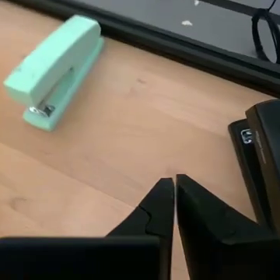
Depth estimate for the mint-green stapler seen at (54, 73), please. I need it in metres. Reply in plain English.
Seen from the camera, the mint-green stapler seen at (54, 73) lies at a depth of 0.220 metres.
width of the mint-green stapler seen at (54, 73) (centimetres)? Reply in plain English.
The physical width of the mint-green stapler seen at (54, 73) comes out to 5.6 centimetres.
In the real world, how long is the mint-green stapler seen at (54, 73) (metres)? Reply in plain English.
Along its longest axis, the mint-green stapler seen at (54, 73) measures 0.115 metres.
